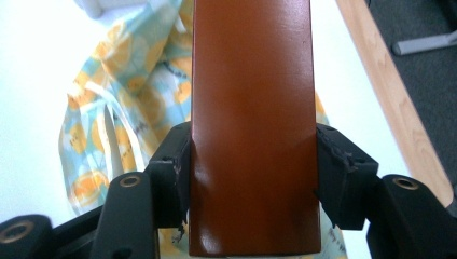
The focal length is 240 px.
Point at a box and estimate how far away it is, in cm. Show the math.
Position in the image: (250, 134)
Endpoints: (192, 128), (315, 128)
Apparent span = 315 − 192 = 123 px
Physical span ≈ 4.1 cm
Depth = focal length × physical span ÷ apparent span = 240 × 4.1 ÷ 123 = 8.0 cm
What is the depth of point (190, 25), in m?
0.253
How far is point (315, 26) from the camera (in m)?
0.338
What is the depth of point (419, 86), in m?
1.187
